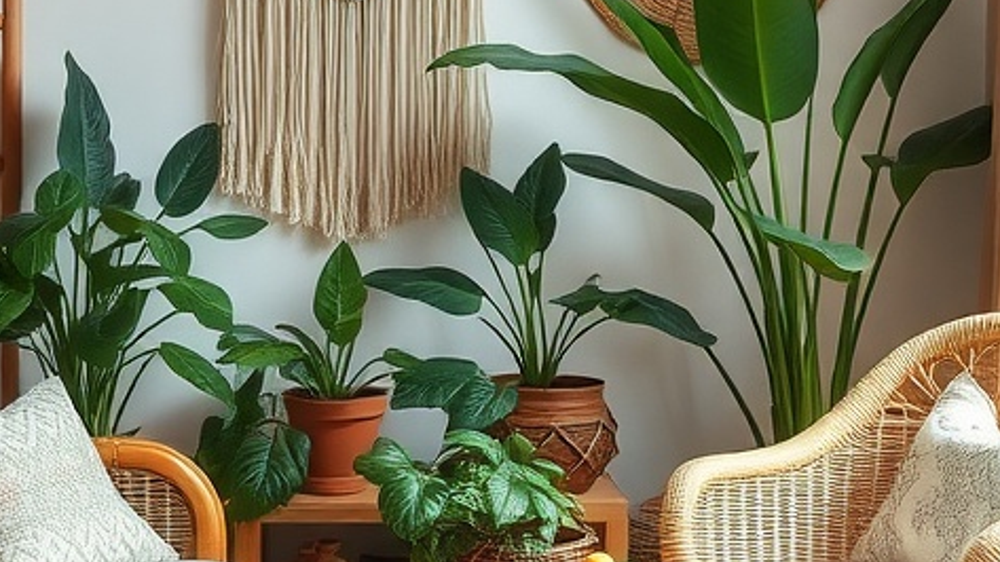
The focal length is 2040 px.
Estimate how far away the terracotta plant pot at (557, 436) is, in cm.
451.6
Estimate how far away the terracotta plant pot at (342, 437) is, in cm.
455.1
